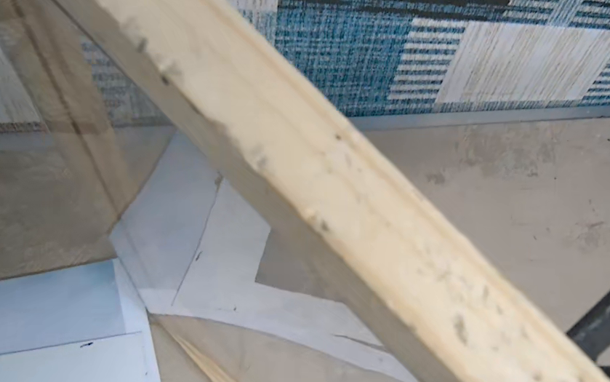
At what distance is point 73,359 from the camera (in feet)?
1.267

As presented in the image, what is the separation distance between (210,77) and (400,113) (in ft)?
1.801

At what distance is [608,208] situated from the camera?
1.846 feet

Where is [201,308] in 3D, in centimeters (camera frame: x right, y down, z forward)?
(-7.9, 9.0, 41.1)

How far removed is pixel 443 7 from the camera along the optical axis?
1.706 feet

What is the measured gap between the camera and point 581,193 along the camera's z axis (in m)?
0.568

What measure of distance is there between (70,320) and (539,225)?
46.2cm

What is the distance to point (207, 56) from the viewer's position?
0.098 metres

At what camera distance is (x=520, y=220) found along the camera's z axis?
0.528 meters

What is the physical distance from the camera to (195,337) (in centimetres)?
40.7

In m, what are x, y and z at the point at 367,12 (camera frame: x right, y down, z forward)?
(0.066, -0.162, 0.506)

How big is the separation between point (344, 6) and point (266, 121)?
43.5 cm

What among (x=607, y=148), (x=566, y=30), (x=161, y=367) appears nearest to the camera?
(x=161, y=367)

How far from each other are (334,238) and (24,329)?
1.255 feet

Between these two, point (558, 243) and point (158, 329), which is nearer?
point (158, 329)

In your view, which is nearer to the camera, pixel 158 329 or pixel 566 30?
pixel 158 329

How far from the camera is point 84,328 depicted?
0.401m

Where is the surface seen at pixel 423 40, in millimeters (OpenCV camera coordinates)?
(133, -153, 547)

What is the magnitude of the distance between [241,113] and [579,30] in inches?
24.78

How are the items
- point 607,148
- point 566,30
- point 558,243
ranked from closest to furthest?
point 558,243 → point 566,30 → point 607,148

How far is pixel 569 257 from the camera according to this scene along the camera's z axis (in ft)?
1.669

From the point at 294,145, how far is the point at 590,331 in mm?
91

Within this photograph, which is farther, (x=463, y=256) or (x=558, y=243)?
(x=558, y=243)
